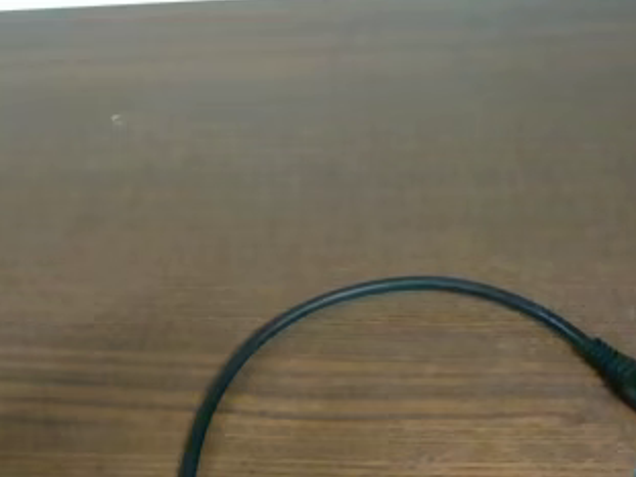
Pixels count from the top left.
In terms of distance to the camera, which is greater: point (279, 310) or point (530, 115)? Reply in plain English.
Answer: Point (530, 115) is further.
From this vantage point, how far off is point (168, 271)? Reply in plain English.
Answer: Close to 31.9 centimeters.
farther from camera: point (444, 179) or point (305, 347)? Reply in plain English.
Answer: point (444, 179)
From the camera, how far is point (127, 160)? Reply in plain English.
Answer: Point (127, 160) sits about 39.3 centimeters away.
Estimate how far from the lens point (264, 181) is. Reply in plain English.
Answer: 36.8 centimeters or so.
